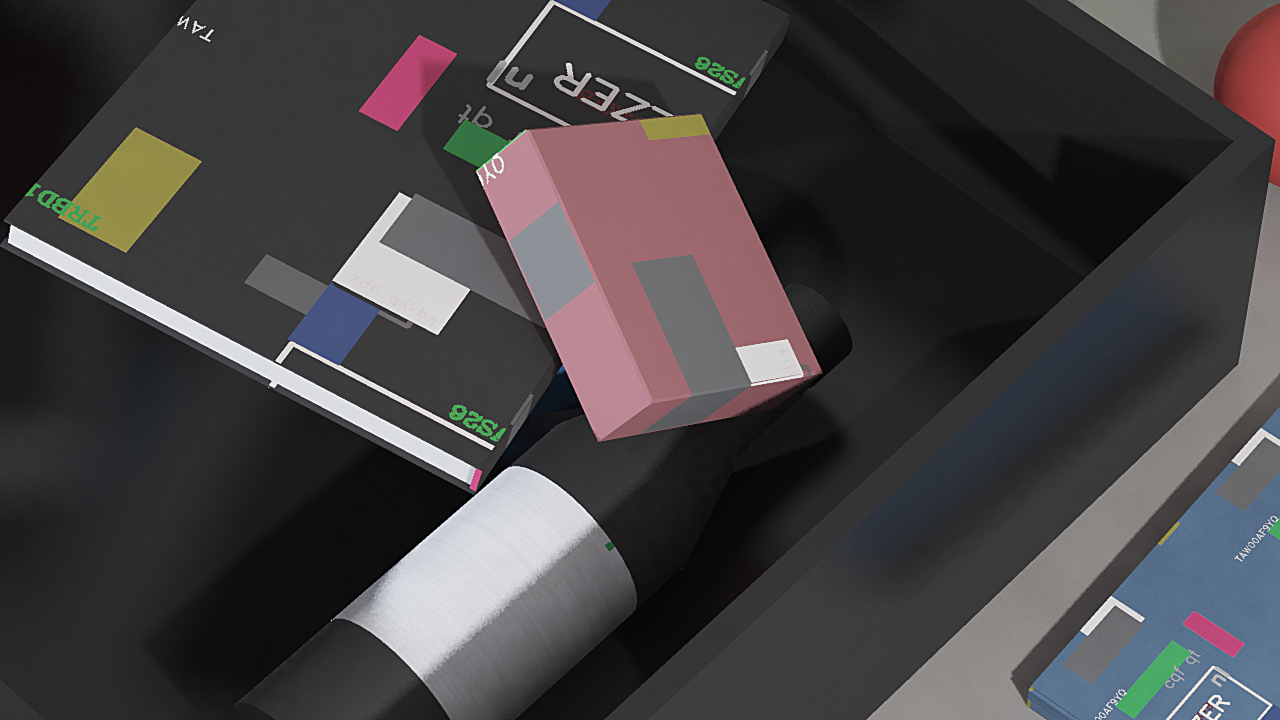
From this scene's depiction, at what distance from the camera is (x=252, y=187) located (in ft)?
3.735

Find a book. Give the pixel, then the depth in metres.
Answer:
(365, 192), 1.148 metres

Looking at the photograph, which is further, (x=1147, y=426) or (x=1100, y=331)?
(x=1147, y=426)

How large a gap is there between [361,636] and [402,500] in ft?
0.343

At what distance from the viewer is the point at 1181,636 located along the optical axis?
1.163 m

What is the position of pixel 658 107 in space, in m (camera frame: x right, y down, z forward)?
(0.006, -0.082, 1.203)

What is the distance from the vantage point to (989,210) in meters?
1.272

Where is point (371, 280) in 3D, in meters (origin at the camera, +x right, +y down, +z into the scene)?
(-0.081, -0.024, 1.125)

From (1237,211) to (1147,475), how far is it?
10.6 centimetres

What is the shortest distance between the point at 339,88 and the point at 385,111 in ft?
0.054

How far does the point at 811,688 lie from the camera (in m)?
1.111

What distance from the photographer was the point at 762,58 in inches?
48.45

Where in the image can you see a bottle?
[528, 569]

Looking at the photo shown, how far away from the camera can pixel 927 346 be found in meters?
1.240

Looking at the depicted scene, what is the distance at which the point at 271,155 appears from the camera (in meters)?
1.149

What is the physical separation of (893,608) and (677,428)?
9.3 centimetres

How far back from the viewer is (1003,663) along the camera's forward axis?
1173 mm

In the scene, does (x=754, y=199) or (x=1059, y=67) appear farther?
(x=754, y=199)

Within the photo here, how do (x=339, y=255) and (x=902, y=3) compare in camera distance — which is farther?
(x=902, y=3)
